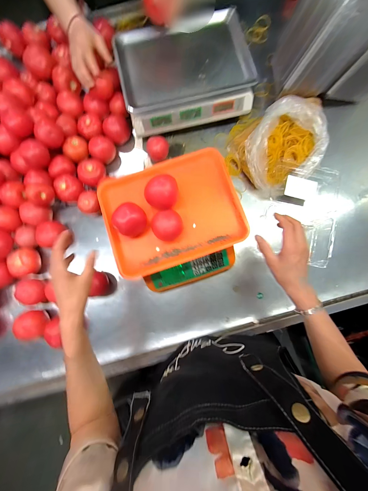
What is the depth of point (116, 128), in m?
0.555
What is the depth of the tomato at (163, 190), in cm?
43.7
